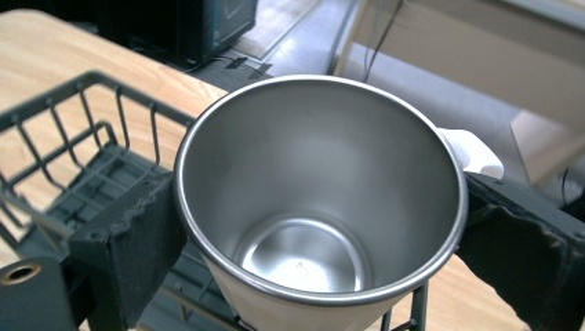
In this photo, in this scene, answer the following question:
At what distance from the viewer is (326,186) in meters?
0.124

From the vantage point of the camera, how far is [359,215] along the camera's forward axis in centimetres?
12.0

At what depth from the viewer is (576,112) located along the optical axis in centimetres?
136.8

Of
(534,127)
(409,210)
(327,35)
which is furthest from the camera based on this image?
(327,35)

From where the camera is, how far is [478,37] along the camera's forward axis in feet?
4.203

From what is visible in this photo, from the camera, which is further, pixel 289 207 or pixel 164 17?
pixel 164 17

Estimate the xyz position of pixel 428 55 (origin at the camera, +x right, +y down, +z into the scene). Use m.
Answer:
(0.636, -0.510, 1.391)

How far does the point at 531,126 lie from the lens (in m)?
1.871

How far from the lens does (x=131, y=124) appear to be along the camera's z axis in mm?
309

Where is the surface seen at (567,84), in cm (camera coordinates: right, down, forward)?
(120.3, -35.1, 130.0)

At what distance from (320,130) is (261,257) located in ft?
0.181

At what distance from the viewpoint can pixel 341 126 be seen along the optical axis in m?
0.109

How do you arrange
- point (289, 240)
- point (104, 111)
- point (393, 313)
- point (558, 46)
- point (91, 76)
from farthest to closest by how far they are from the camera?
point (558, 46), point (104, 111), point (393, 313), point (91, 76), point (289, 240)

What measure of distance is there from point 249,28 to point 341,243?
2.062 metres

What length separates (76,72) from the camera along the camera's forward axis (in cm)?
34.3

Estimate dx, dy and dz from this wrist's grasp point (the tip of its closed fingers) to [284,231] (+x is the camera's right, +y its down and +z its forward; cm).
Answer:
(-1.2, 2.2, 1.6)

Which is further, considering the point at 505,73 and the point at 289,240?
the point at 505,73

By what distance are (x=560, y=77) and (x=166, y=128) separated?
1660 millimetres

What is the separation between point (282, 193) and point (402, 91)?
2.112 m

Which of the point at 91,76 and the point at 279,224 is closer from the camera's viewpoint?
the point at 279,224

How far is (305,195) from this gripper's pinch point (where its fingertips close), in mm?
16

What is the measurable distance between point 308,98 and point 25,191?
25.7 cm

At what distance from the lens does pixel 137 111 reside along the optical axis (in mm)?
324

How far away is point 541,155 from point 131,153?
2151 mm

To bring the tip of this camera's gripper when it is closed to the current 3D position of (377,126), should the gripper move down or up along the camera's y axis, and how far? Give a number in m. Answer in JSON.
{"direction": "up", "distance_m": 0.020}

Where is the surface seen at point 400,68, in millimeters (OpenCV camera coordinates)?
(824, -735, 2264)

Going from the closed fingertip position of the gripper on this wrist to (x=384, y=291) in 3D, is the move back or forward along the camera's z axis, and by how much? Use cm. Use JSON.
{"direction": "back", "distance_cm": 5.4}
